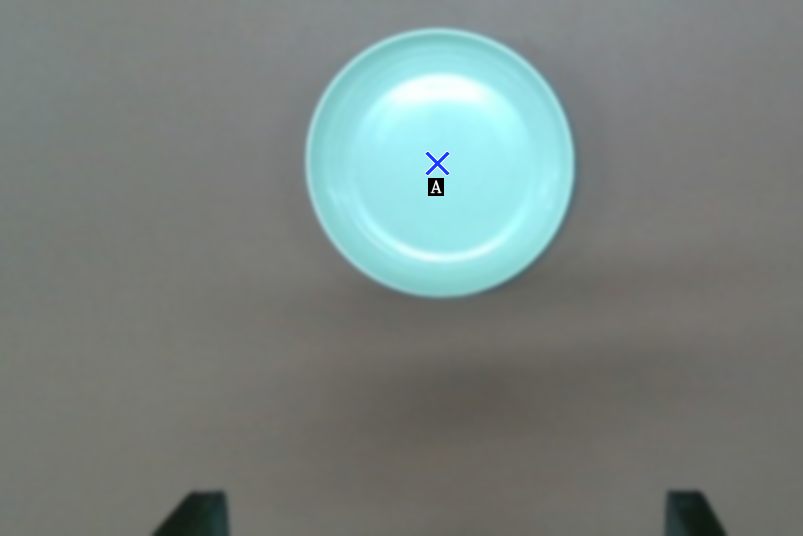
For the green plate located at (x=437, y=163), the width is 20 centimeters.
